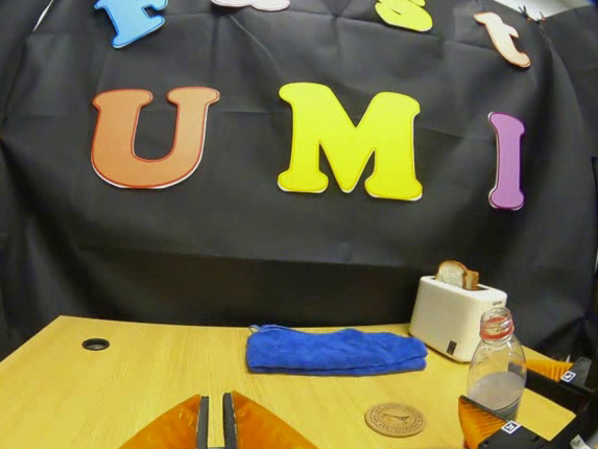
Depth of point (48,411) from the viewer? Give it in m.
0.250
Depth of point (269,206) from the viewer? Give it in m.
0.698
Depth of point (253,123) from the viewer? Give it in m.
0.711
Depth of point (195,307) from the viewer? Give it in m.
0.672
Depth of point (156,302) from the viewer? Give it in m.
0.655
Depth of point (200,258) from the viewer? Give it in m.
0.663
